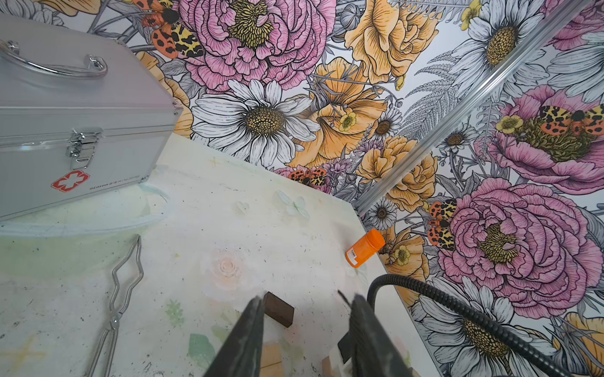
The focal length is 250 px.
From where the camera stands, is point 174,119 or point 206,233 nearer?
point 174,119

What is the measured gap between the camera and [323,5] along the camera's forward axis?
51.4cm

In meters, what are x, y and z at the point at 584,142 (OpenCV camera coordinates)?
(0.695, -0.106, 0.592)

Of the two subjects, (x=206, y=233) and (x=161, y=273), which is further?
(x=206, y=233)

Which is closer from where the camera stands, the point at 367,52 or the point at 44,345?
the point at 44,345

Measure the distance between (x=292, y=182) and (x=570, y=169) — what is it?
0.73 meters

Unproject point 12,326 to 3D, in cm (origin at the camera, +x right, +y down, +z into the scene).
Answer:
(-28.3, 12.6, 26.3)

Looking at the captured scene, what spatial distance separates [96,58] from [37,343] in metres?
0.30

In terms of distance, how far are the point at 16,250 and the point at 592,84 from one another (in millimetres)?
1140

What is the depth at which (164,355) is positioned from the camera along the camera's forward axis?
32.5 centimetres

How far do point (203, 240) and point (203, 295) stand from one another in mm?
95

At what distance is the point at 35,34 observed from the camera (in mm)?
291

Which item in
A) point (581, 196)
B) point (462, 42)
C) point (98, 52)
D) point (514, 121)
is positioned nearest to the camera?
point (98, 52)

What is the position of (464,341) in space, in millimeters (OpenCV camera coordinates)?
(453, 397, 718)

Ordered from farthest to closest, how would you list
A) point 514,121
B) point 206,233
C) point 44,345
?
point 514,121 → point 206,233 → point 44,345

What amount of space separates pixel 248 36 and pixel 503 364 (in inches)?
37.54

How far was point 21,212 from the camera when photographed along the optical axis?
31.6cm

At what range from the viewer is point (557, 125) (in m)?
0.64

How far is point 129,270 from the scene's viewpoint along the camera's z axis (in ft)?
1.18

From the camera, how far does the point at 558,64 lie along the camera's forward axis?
0.66 m

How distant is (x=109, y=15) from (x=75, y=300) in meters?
0.44

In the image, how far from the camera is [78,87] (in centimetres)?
28.6

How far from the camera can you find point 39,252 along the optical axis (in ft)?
1.01
